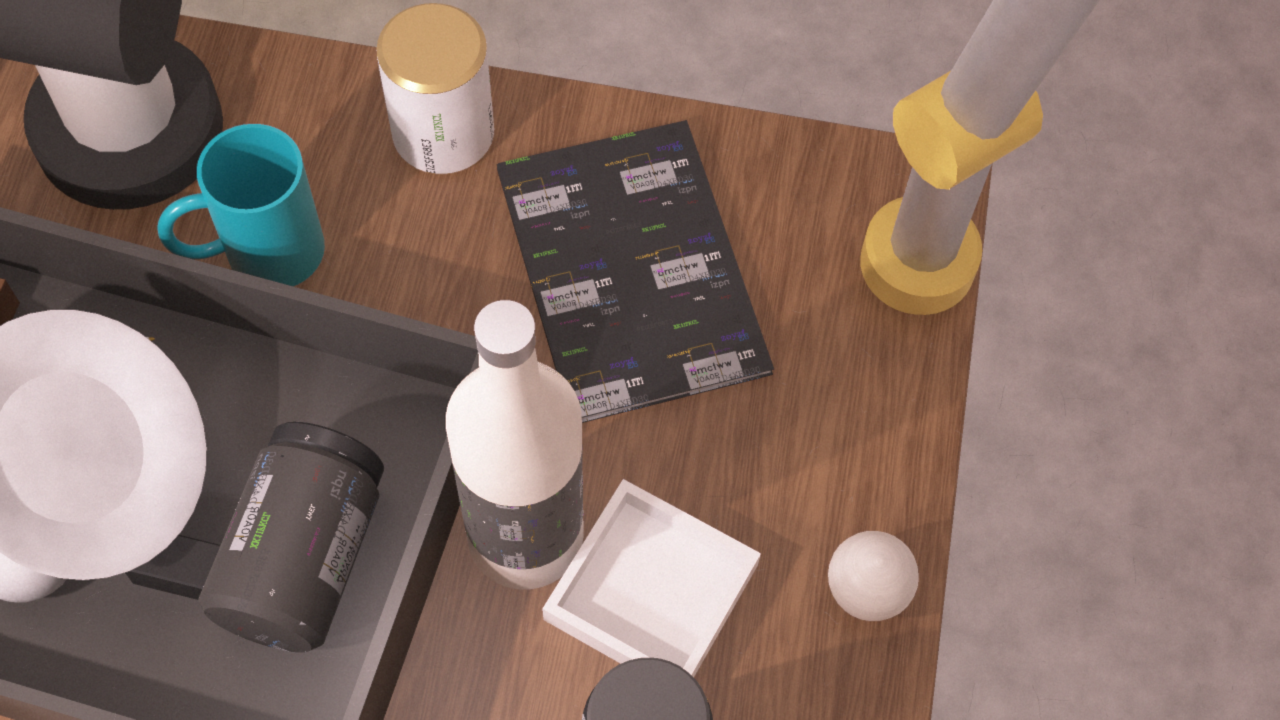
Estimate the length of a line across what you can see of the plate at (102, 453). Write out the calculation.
True size: about 16.3 cm
Edges: (102, 577), (103, 316)
Size in the image = sqrt((103 - 102)^2 + (577 - 316)^2) = 261 px
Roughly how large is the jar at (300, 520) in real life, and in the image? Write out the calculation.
True size: about 14.0 cm
Edges: (252, 641), (337, 431)
Size in the image = sqrt((337 - 252)^2 + (641 - 431)^2) = 227 px
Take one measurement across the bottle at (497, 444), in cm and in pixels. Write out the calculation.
True size: about 7.2 cm
Edges: (450, 446), (581, 443)
Size in the image = sqrt((581 - 450)^2 + (446 - 443)^2) = 131 px
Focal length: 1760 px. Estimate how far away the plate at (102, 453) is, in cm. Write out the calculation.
Distance from the camera = focal length * true size / size in the image = 1760 * 16.3 / 261 = 109.9 cm
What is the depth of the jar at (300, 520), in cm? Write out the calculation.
Distance from the camera = focal length * true size / size in the image = 1760 * 14.0 / 227 = 108.5 cm
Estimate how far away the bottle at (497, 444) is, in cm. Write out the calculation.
Distance from the camera = focal length * true size / size in the image = 1760 * 7.2 / 131 = 96.7 cm
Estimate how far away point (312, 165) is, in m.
1.27
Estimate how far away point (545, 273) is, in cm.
122.4
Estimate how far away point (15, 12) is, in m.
1.08
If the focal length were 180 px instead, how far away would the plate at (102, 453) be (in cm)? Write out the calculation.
Distance from the camera = focal length * true size / size in the image = 180 * 16.3 / 261 = 11.2 cm
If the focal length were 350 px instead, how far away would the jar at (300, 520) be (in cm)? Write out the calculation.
Distance from the camera = focal length * true size / size in the image = 350 * 14.0 / 227 = 21.6 cm
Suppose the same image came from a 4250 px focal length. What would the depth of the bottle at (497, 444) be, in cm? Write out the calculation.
Distance from the camera = focal length * true size / size in the image = 4250 * 7.2 / 131 = 233.6 cm
